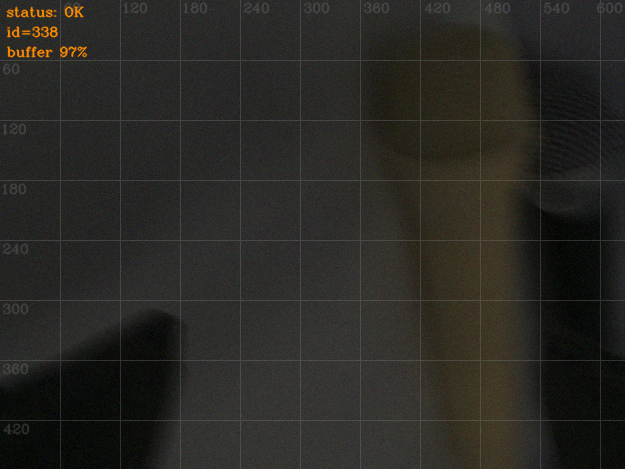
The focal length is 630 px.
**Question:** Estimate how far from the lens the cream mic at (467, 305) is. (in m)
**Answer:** 0.237 m

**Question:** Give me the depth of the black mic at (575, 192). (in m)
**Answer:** 0.247 m

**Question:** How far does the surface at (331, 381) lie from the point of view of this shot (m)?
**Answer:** 0.238 m

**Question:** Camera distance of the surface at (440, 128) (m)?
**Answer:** 0.195 m

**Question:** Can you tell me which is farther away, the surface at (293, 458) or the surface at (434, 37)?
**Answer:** the surface at (293, 458)

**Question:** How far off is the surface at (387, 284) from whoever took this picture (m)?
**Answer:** 0.245 m

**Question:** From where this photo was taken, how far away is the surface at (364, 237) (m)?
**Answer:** 0.229 m

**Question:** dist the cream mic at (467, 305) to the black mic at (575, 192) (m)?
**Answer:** 0.065 m

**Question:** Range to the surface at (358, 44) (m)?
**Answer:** 0.203 m

